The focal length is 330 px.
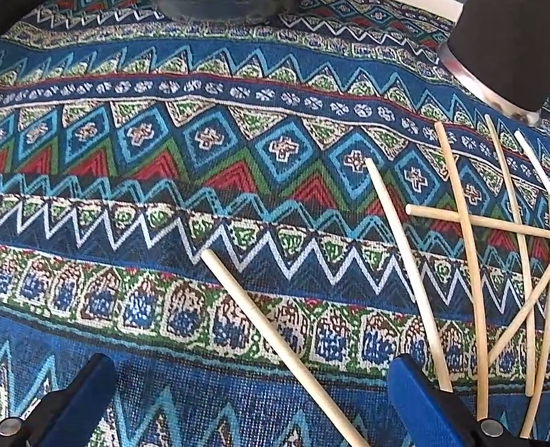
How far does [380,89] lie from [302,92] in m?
0.052

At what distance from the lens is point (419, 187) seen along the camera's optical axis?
16.3 centimetres

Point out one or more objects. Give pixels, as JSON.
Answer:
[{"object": "black cylindrical holder", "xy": [523, 18]}]

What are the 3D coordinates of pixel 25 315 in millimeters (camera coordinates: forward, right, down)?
(108, -105, 36)

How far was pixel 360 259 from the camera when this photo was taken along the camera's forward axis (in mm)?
138

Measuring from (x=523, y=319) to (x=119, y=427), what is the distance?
18.1 cm

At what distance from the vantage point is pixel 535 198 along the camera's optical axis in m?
0.178

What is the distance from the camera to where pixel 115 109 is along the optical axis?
172 millimetres

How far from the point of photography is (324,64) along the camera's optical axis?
0.691 feet

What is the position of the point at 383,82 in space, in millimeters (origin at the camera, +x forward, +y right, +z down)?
(203, 73, -96)

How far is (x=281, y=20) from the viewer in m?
0.241

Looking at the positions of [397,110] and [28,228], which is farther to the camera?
[397,110]

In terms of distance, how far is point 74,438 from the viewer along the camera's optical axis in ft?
0.212

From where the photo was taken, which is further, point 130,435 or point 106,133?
point 106,133

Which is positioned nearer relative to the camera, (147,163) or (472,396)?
(472,396)

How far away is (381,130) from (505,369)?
0.139 meters

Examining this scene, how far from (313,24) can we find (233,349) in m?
0.252

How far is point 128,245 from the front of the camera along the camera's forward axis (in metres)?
0.130
